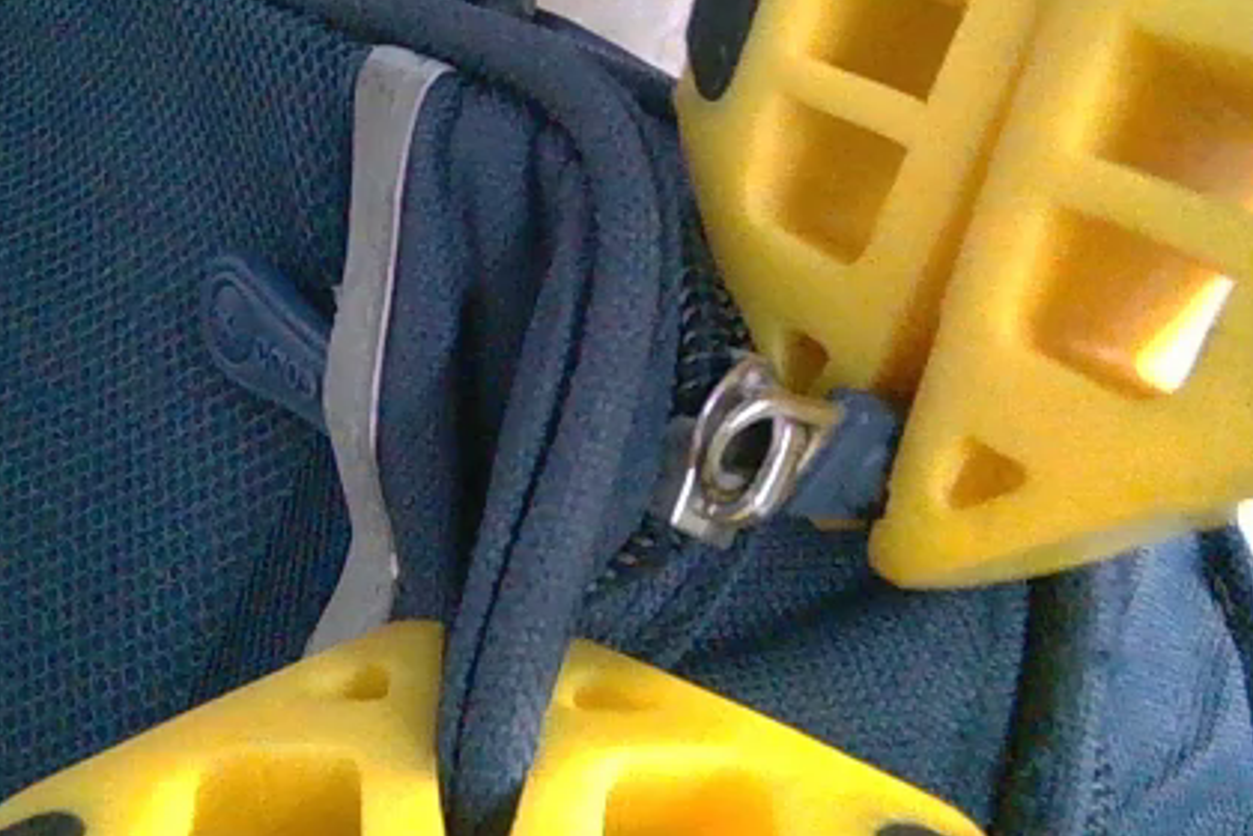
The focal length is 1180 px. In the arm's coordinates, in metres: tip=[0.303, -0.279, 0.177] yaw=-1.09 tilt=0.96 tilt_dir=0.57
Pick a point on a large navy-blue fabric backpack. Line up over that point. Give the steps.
Large navy-blue fabric backpack: at (105, 279)
Going straight down, the gripper lands at: (476, 695)
Error right in the picture ≈ -0.042 m
Error up in the picture ≈ 0.045 m
Picture right, in the arm's axes = (cos(yaw), sin(yaw)) = (cos(-1.09), sin(-1.09)) = (0.462, -0.887)
Picture up, in the arm's axes = (-sin(yaw), cos(yaw)) = (0.887, 0.462)
Move = error right × picture right + error up × picture up = -0.042 × (0.462, -0.887) + 0.045 × (0.887, 0.462) = (0.021, 0.058) m
New position = tip + move = (0.303, -0.279) + (0.021, 0.058) = (0.324, -0.221) m
Distance to move = √(0.021² + 0.058²) = 0.062 m
Already lined up (within 0.02 m)? 0.062 ≥ 0.02, so no
